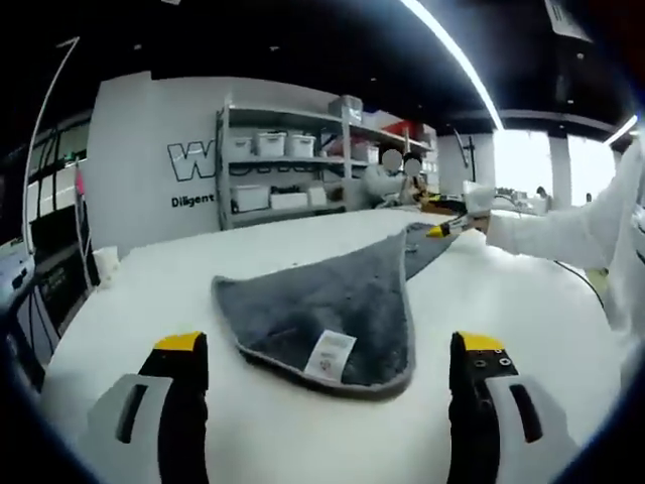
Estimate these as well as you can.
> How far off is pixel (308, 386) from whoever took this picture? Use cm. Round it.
About 14 centimetres.
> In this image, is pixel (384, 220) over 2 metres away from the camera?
No
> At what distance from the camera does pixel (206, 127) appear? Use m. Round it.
Roughly 2.00 metres from the viewpoint.
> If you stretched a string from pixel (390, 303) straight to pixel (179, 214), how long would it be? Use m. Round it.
~2.54 metres
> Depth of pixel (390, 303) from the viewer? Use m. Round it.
Around 0.25 metres.
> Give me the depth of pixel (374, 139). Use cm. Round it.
Pixel (374, 139) sits about 342 centimetres away.
